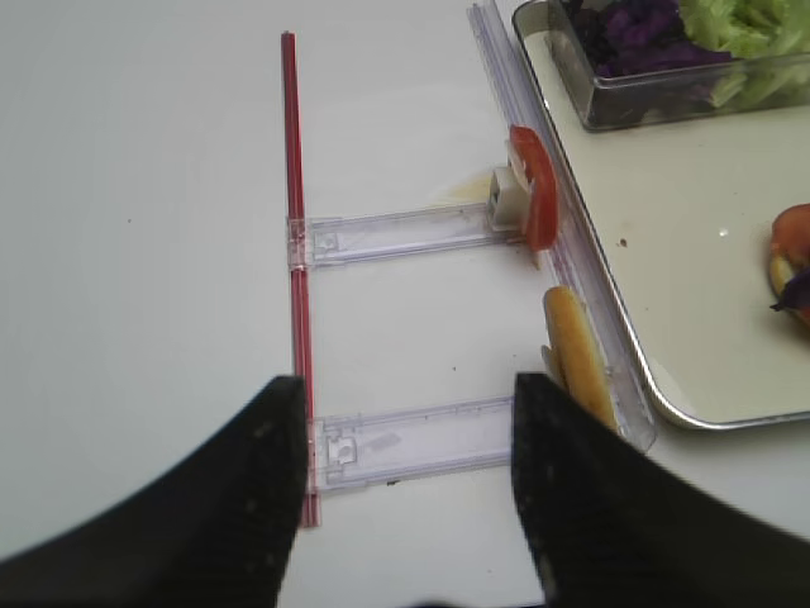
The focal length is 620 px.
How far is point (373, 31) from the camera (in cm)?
53.2
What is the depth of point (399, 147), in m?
0.456
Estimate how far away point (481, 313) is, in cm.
37.8
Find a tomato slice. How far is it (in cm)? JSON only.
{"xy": [541, 227], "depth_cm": 36.5}
